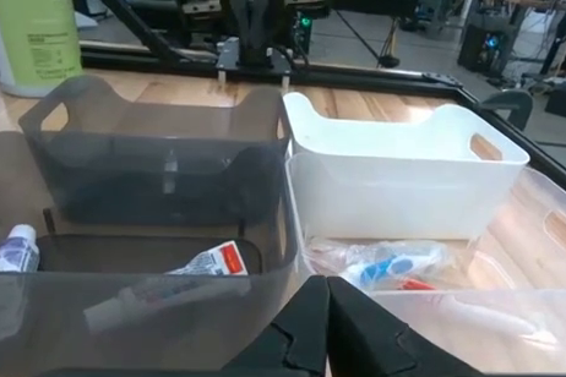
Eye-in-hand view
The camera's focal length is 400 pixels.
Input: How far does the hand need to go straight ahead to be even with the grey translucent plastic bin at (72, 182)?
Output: Estimated 0.19 m.
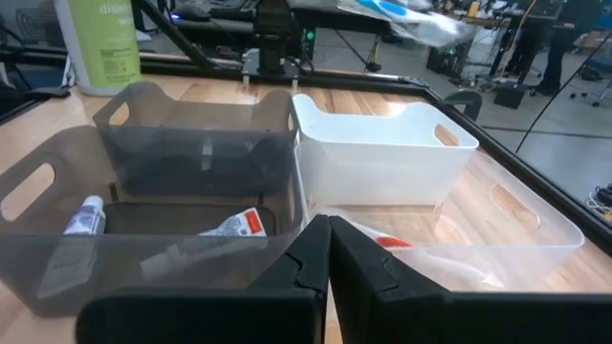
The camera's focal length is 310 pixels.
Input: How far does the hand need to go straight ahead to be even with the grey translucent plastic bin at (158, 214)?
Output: Estimated 0.18 m.
